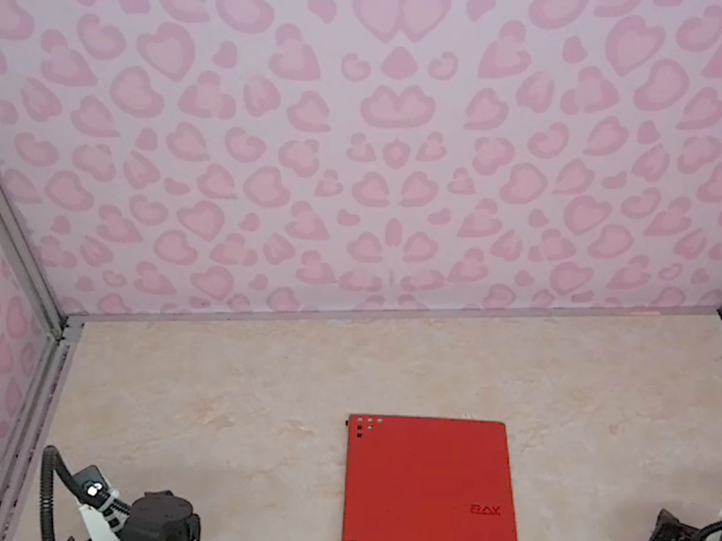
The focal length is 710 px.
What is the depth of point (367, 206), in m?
1.100
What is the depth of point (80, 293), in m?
1.236
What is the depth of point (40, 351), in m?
1.251
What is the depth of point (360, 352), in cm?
118.9
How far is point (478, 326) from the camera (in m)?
1.223
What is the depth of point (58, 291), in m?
1.228
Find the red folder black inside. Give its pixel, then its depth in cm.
(430, 530), 96.3 cm
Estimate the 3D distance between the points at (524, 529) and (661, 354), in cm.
42.7
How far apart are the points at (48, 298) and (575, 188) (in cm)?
88.2
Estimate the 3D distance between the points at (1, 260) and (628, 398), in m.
1.013
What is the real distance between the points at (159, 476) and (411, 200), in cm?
56.1
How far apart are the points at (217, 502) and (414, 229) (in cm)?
52.1
